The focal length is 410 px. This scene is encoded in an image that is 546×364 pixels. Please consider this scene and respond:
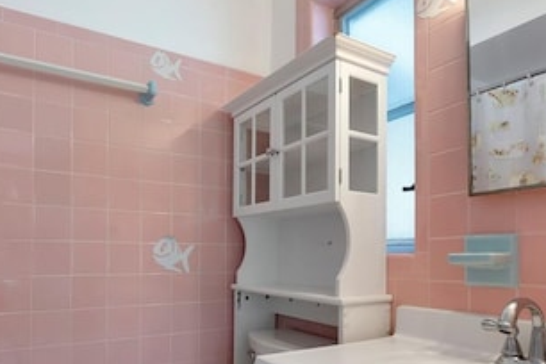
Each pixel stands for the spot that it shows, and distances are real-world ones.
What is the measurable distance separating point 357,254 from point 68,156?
0.99 m

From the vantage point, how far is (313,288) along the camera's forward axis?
1.44 m

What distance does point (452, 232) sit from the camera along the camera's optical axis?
3.61 ft

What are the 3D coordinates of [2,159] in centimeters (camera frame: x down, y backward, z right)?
(-6, -128, -84)

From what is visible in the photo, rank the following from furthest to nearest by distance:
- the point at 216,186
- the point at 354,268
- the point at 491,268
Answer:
the point at 216,186 > the point at 354,268 > the point at 491,268

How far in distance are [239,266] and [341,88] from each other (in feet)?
2.60

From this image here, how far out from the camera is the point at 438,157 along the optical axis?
1.16m

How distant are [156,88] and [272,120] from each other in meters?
0.43

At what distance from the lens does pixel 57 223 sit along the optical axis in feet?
4.37

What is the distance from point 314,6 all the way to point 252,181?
747 mm

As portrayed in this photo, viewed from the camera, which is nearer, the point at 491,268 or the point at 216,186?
the point at 491,268

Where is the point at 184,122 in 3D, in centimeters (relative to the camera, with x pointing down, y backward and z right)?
(-22, -163, -34)

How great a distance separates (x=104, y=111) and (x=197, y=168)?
0.39m

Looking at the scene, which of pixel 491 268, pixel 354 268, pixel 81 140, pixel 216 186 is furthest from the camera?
pixel 216 186

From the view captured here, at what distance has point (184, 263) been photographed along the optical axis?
1545mm

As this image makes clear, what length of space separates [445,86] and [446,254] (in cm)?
45

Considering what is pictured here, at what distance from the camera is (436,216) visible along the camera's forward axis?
115 centimetres

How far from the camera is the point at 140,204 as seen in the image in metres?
1.48

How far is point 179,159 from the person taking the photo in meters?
1.59

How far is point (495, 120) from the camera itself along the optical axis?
1.03 meters

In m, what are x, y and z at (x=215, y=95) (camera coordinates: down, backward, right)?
(-0.33, -1.71, -0.24)

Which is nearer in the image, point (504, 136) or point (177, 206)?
point (504, 136)

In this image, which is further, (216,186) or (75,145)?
(216,186)
